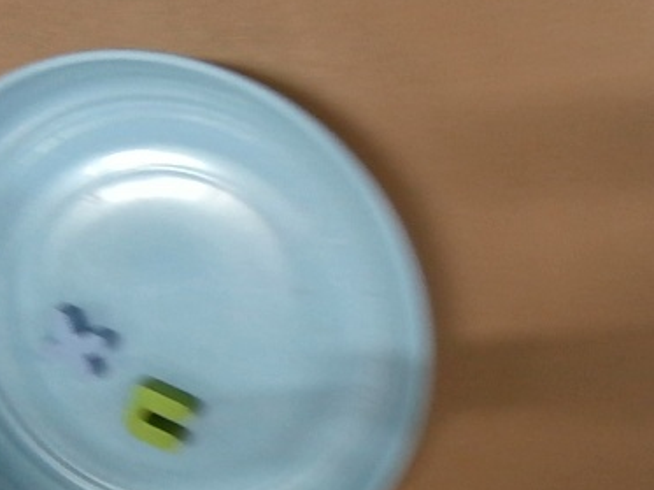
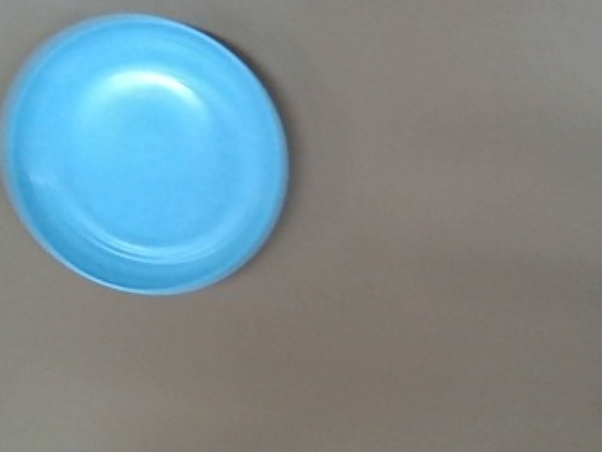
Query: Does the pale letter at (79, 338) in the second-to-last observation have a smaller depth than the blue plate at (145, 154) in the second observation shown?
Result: yes
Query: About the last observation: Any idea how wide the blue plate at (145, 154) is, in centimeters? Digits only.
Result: 20
